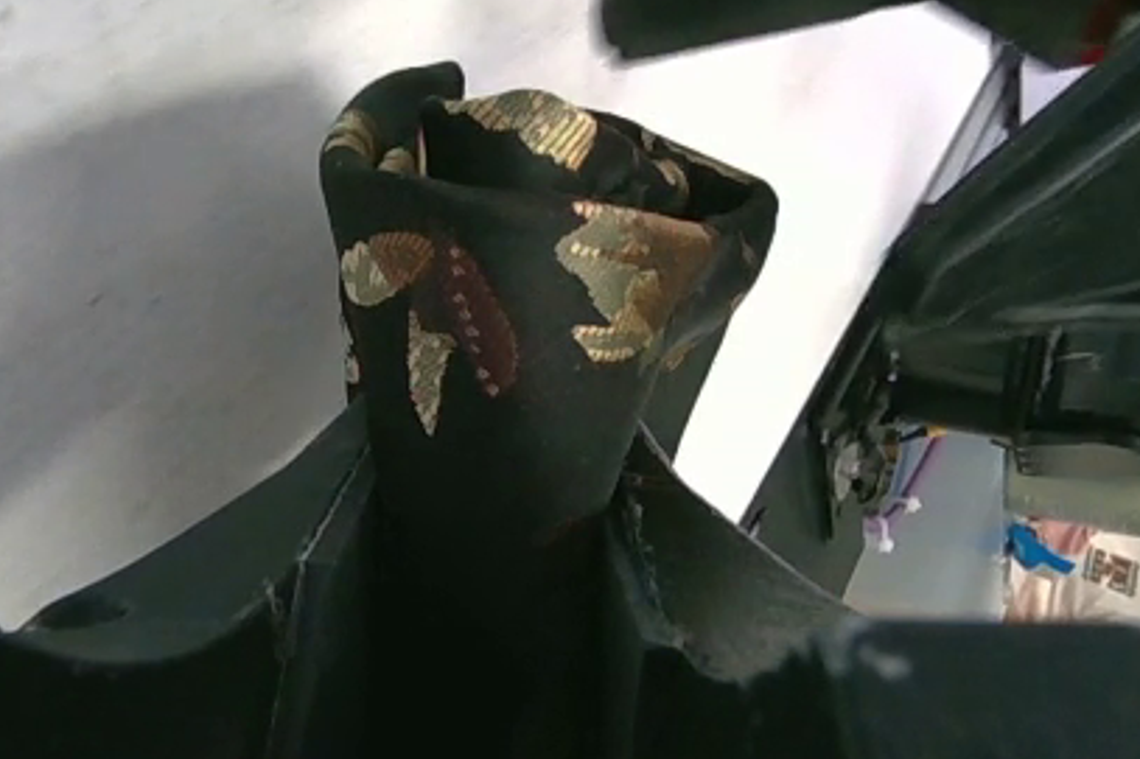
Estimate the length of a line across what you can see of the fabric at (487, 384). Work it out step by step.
Real size ≈ 6.6 cm
Opposite edges: (379, 730), (574, 107)
Size in pixels = √((574 − 379)² + (730 − 107)²) = 653 px
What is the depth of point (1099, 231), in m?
0.135
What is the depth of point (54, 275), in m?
0.162
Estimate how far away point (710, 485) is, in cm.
38.0
